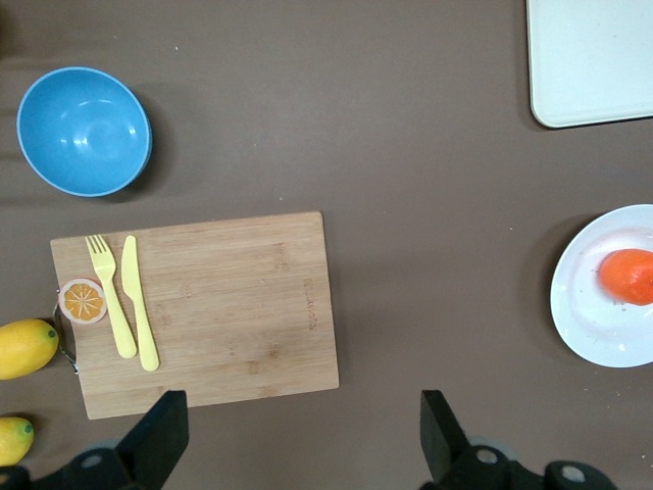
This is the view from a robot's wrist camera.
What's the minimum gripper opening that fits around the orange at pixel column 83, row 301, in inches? 2.2 inches
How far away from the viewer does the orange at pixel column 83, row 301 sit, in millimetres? 480 millimetres
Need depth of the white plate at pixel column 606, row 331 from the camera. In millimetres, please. 559 millimetres
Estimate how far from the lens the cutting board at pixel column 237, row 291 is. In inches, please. 19.6 inches
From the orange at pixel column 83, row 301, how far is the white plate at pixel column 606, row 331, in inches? 27.7 inches
